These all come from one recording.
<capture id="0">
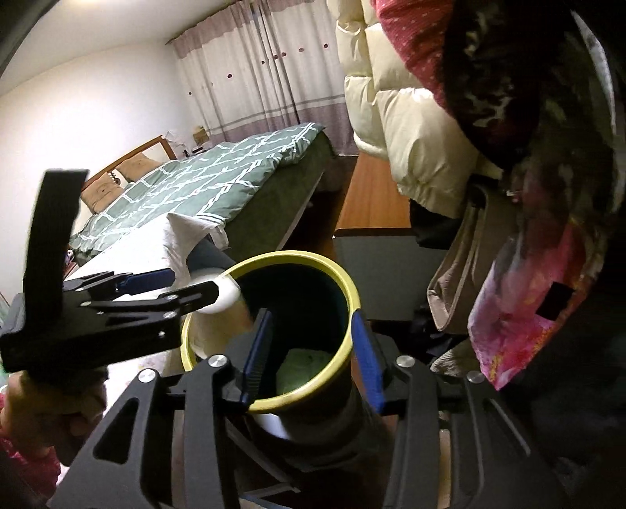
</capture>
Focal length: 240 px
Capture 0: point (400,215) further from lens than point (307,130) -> No.
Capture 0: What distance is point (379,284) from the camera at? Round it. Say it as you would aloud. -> Twenty-six inches.
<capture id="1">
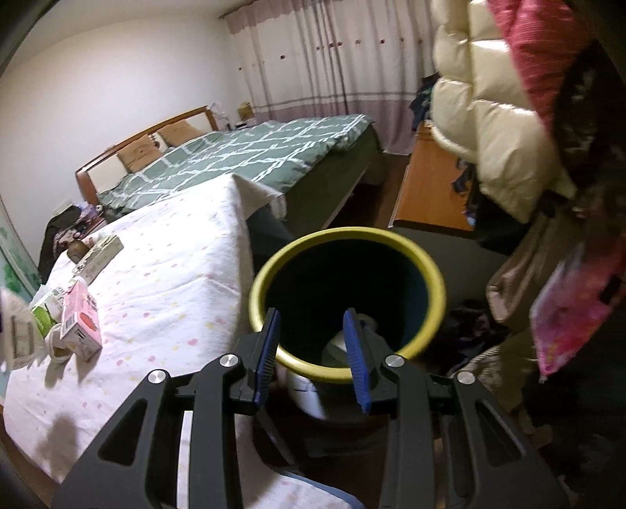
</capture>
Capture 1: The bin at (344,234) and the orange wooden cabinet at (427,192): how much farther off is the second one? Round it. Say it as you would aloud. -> Twelve inches.
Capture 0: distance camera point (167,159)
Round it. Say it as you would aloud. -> One hundred two inches.
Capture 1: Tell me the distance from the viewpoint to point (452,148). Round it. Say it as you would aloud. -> Twelve inches.
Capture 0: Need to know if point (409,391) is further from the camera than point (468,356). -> No.
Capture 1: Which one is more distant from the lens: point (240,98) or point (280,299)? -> Point (240,98).
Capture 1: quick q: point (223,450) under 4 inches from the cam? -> Yes.
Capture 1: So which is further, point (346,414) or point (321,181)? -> Point (321,181).
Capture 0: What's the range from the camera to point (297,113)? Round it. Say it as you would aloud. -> One hundred two inches.
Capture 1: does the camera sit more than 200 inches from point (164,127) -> No.
